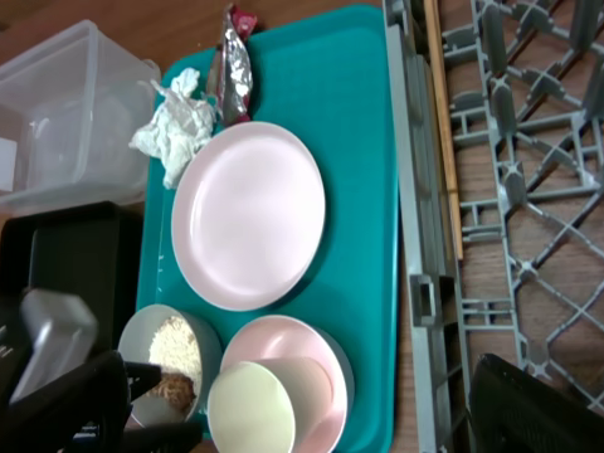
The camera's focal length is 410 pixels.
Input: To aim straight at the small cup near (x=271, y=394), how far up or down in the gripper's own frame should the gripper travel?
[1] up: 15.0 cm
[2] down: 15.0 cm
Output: 2
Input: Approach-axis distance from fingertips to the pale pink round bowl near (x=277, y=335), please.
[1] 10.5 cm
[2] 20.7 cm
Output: 2
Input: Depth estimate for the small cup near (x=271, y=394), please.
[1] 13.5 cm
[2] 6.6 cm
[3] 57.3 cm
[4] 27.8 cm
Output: 4
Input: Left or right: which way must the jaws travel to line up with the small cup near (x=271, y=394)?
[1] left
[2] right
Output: 1
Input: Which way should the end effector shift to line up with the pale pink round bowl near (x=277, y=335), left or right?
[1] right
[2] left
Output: 2
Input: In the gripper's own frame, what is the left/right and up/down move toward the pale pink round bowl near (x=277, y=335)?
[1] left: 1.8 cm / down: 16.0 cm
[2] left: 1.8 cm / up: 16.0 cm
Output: 1
